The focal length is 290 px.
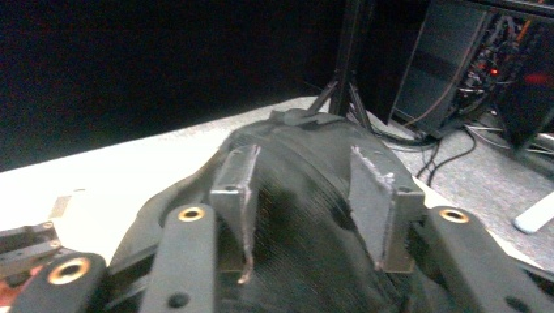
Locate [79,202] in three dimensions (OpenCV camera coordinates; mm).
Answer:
(-295, 70, 421)

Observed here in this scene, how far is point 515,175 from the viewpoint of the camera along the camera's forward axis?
145.7 centimetres

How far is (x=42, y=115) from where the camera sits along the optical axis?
82.1cm

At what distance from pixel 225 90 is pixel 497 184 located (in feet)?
4.546

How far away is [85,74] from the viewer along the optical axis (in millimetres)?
827

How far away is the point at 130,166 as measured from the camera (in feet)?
1.626

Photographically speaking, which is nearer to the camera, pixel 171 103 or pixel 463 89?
pixel 171 103

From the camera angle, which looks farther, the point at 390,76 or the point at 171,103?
the point at 390,76

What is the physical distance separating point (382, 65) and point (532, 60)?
0.847 metres

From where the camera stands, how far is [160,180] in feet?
1.549

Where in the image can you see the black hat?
[307, 196]

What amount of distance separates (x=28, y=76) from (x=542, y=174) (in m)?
2.197

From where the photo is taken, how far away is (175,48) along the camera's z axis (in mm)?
934

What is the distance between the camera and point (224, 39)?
3.318 feet

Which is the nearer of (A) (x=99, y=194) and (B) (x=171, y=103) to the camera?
(A) (x=99, y=194)

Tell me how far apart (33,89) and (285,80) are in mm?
883

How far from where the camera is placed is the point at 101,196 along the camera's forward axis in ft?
1.429

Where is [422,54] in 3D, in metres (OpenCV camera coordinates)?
(0.708, -0.496, 1.368)
